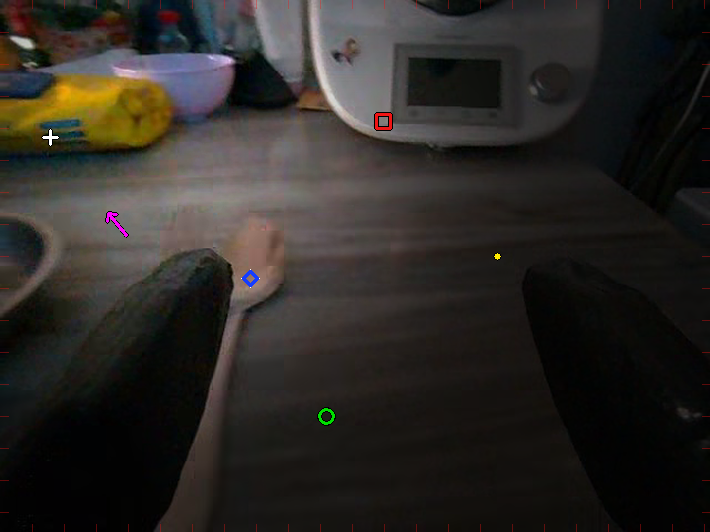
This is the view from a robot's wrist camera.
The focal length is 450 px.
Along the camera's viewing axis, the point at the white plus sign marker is 15.3 in out.
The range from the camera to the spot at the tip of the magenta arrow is 12.7 in.
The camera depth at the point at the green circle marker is 6.9 in.
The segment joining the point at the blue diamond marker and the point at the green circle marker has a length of 3.6 in.
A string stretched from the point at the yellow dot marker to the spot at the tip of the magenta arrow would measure 10.7 in.
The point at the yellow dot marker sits 11.0 in from the camera.
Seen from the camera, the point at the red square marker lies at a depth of 16.6 in.
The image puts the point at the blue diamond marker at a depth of 9.3 in.
